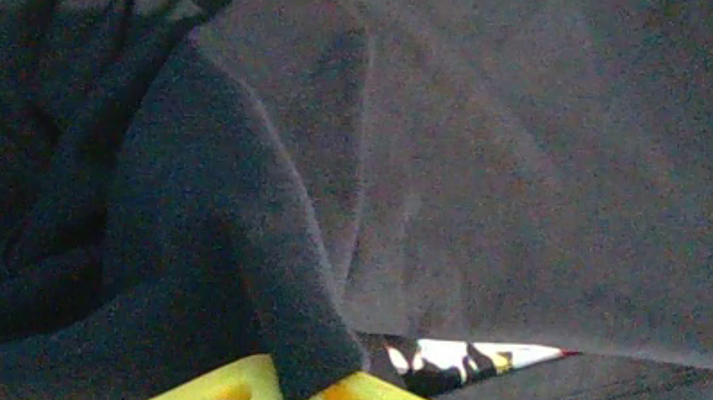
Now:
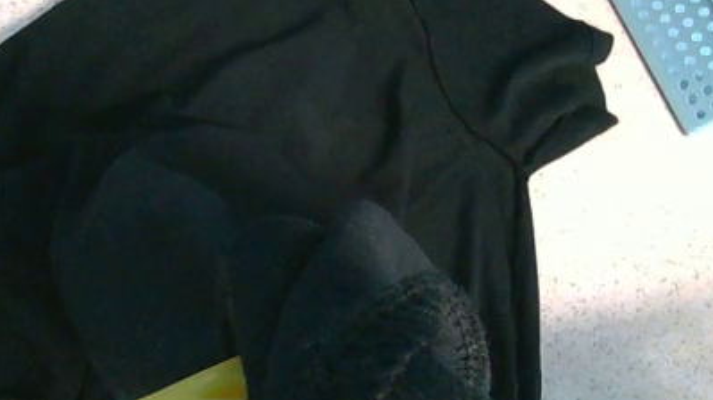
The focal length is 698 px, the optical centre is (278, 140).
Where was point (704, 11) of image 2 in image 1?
out of view
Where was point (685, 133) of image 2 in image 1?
out of view
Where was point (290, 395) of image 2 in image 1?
on the gripper
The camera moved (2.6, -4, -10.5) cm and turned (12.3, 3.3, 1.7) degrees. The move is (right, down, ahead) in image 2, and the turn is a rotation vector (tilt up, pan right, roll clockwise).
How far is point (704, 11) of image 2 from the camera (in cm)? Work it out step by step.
In image 1: out of view, so can't triangulate
Estimated depth ≈ 59.1 cm
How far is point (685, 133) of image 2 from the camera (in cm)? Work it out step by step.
In image 1: out of view, so can't triangulate
Estimated depth ≈ 62.2 cm
